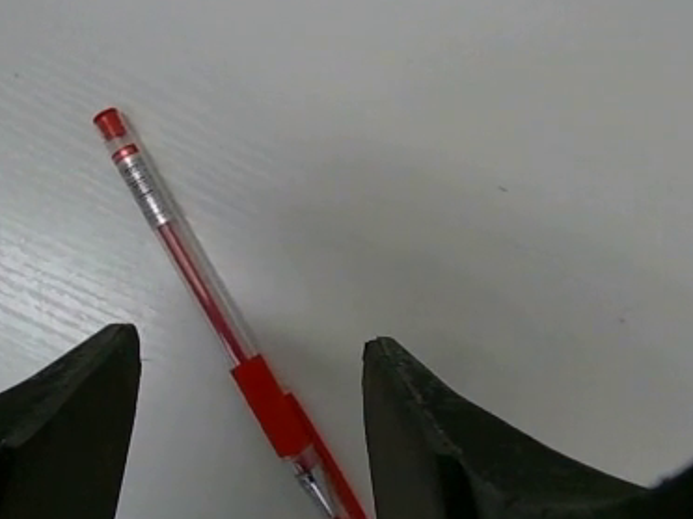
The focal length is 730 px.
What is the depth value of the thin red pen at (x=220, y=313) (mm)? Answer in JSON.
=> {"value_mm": 215}
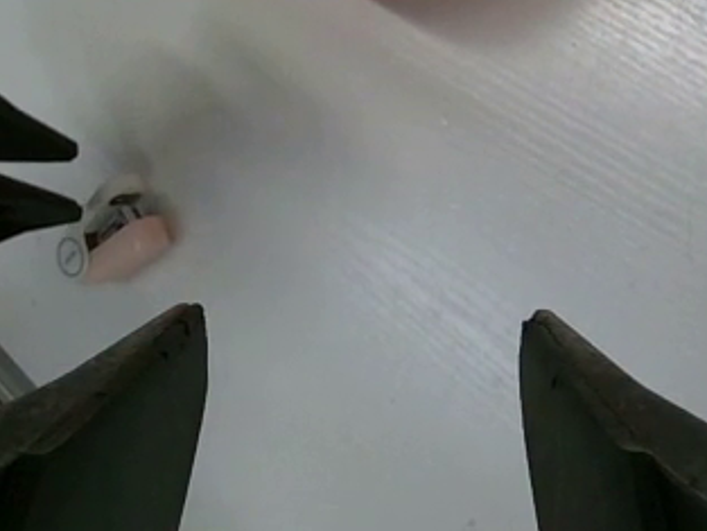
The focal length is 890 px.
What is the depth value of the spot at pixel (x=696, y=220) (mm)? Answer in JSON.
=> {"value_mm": 301}
